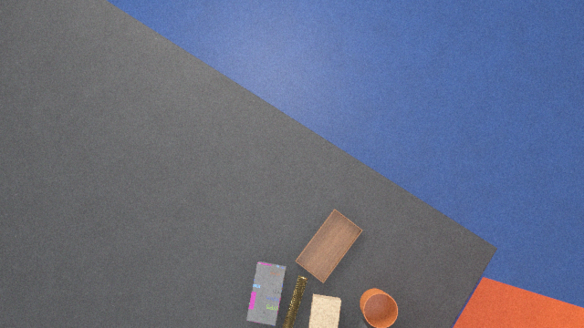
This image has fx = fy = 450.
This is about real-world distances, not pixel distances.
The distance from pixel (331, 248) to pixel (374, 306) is 13.2cm.
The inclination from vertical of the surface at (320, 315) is 90°.
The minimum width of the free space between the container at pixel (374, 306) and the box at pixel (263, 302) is 14.6cm.
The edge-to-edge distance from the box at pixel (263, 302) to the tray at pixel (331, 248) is 2.0cm.
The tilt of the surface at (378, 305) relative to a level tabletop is 0°.
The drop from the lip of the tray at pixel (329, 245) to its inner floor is 1.4cm.
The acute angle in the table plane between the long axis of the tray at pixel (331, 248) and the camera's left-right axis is 52°.
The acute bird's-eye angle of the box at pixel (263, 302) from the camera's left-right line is 80°.
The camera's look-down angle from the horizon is 82°.
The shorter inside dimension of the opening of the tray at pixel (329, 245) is 6.2cm.
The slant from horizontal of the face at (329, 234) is 0°.
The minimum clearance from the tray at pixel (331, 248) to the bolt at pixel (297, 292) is 1.0cm.
